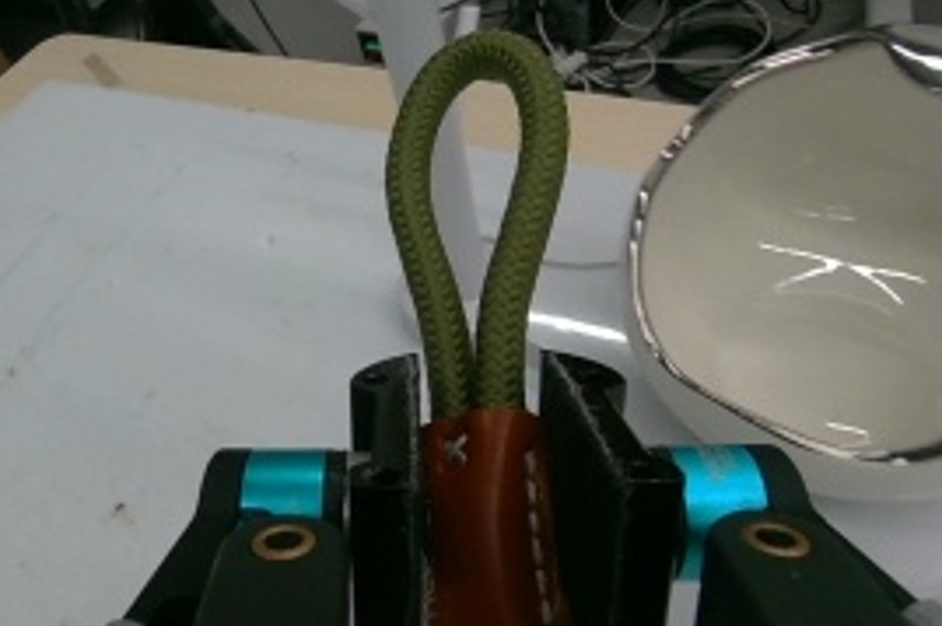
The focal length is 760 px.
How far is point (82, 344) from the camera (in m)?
0.377
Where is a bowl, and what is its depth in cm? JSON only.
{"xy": [884, 278], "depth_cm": 25.5}
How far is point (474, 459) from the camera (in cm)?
9.2
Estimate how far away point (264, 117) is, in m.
0.456
